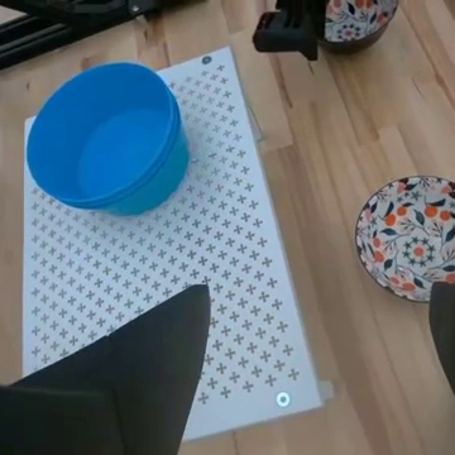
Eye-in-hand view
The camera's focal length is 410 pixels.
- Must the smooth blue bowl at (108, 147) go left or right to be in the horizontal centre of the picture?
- Right
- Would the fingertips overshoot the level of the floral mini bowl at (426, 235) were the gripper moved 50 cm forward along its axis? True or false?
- True
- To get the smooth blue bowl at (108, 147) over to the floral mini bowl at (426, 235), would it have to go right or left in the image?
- Right
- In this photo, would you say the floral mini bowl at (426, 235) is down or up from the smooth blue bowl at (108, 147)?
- Down
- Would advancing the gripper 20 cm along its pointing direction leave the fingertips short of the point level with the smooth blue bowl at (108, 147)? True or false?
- True
